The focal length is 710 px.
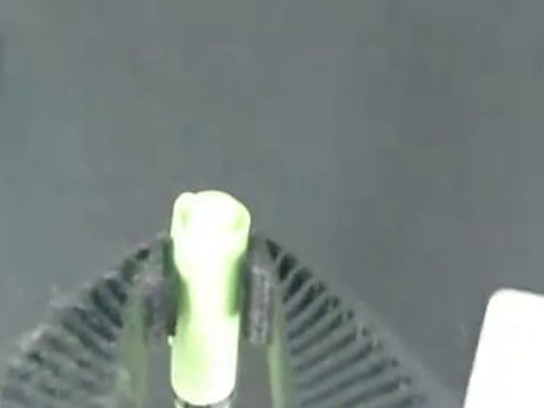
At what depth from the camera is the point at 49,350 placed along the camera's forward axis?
0.325ft

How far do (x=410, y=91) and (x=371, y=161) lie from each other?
3.4 cm

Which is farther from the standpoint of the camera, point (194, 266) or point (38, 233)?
point (38, 233)

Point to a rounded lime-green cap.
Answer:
(208, 269)

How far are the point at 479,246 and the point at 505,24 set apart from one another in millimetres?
97

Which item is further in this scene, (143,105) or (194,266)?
(143,105)

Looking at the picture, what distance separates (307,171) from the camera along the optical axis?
0.294m

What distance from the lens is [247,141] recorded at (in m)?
0.287

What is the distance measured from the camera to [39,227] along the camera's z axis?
27.2cm

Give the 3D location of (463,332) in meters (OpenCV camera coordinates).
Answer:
(0.084, 0.056, 0.319)

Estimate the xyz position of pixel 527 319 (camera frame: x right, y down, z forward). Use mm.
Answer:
(114, 52, 325)

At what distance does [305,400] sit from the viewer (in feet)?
0.309

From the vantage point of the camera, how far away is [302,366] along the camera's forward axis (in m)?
0.100

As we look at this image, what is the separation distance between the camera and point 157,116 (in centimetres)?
27.7

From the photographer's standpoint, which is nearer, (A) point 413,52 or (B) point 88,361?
(B) point 88,361

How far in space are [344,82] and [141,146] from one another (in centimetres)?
8.8

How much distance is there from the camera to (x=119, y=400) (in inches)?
3.67

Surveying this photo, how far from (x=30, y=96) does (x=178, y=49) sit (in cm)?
6.0
